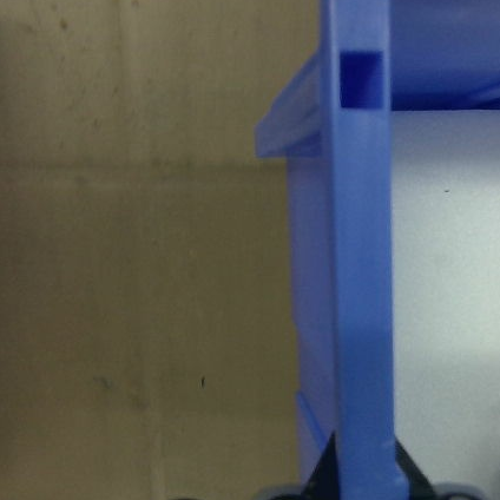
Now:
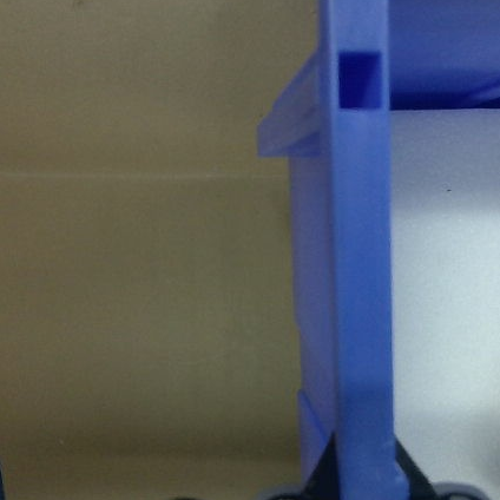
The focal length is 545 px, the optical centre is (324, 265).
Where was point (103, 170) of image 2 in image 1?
out of view
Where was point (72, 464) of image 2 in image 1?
out of view
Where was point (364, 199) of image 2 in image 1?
moved
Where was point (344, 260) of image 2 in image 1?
moved
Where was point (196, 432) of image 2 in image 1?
out of view
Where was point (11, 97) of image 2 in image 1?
out of view
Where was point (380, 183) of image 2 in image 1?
moved
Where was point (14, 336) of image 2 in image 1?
out of view
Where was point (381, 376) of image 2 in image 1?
moved
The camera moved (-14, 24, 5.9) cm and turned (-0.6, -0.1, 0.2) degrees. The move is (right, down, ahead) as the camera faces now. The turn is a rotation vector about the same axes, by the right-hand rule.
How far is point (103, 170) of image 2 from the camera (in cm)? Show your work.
Match in image 1: out of view, so can't triangulate
Estimated depth ≈ 30.0 cm
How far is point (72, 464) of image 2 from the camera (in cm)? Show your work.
Match in image 1: out of view, so can't triangulate
Estimated depth ≈ 34.0 cm
